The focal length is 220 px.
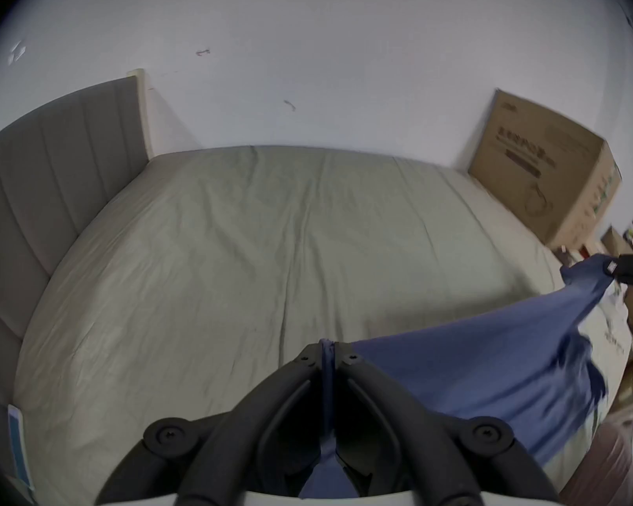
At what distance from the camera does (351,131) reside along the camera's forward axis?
2.628ft

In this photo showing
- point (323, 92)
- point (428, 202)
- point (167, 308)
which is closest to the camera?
point (167, 308)

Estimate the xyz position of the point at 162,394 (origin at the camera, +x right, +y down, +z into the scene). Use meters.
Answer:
(-0.185, 0.167, 0.188)

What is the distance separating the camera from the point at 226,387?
0.212m

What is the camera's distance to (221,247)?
0.371 m

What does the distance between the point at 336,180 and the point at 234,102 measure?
1.661 feet

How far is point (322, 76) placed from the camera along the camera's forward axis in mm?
636

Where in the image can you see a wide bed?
(274, 262)

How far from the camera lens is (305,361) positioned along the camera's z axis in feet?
0.298

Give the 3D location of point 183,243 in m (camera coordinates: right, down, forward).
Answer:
(-0.248, -0.018, 0.369)

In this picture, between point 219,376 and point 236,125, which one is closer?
point 219,376

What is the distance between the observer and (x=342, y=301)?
1.033 feet

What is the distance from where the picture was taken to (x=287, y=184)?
0.560 m

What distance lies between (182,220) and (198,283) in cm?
18.6

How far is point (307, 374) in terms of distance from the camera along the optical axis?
0.081m

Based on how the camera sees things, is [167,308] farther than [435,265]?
No

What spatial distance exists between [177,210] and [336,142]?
0.656m

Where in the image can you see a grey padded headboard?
(31,196)

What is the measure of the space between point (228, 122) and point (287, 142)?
0.817ft
